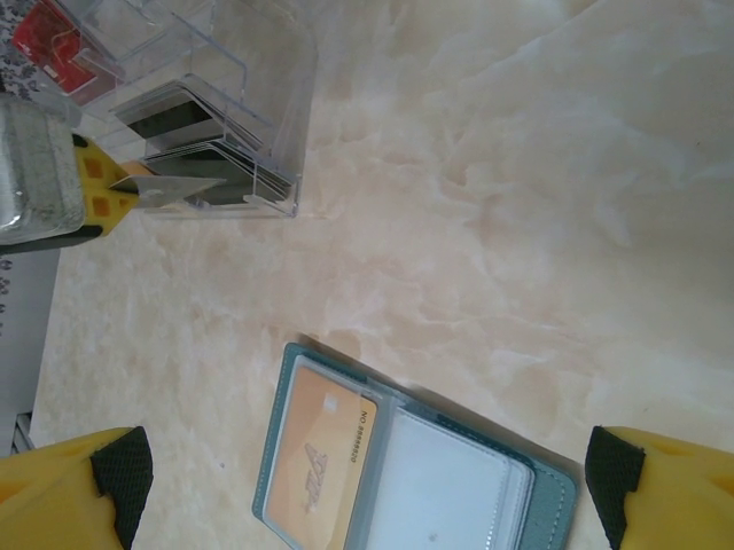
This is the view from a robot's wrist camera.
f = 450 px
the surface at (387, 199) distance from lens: 224 millimeters
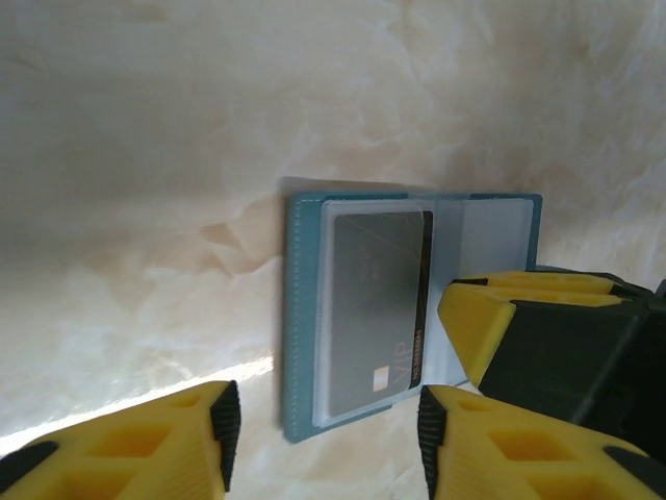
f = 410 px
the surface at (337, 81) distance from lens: 157 millimeters
